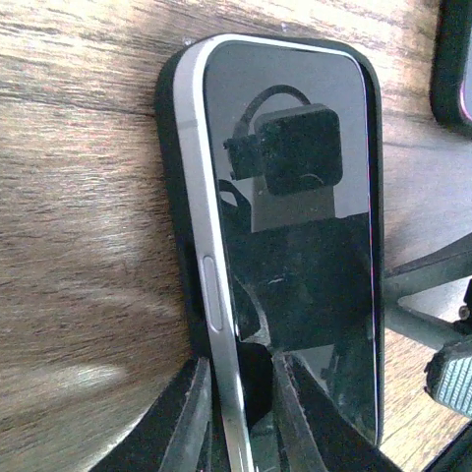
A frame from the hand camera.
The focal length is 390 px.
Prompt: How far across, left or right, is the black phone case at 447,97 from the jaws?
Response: Right by 3.4 inches.

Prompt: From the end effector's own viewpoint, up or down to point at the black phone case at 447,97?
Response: Up.

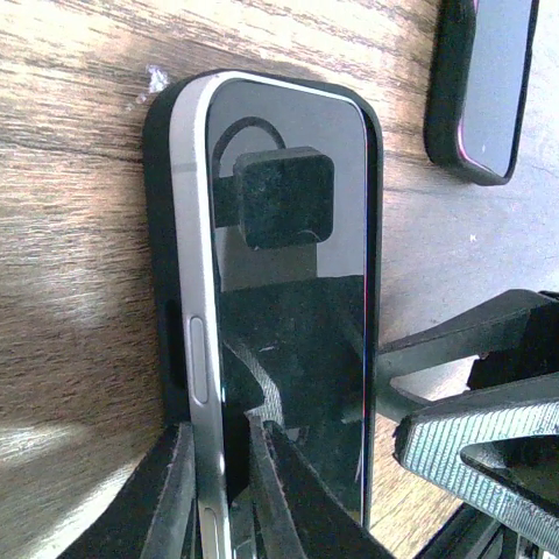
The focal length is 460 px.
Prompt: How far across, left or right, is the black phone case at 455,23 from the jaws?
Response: Right by 3.3 inches.

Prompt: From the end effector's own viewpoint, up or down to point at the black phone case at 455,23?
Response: Up.

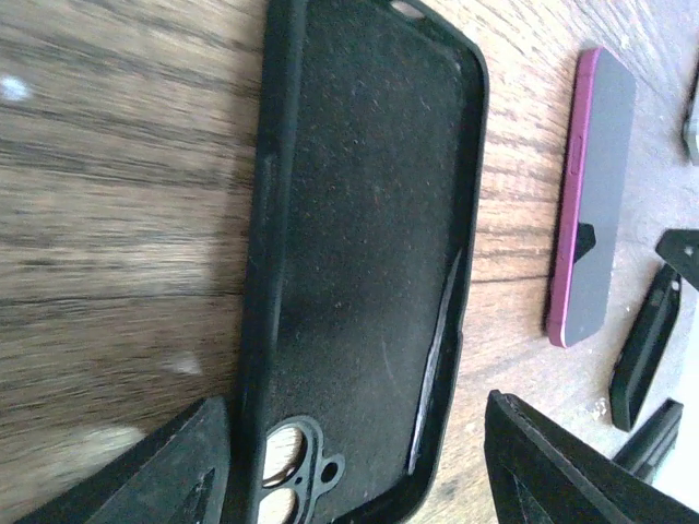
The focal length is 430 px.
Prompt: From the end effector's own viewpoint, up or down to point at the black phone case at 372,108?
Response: Up.

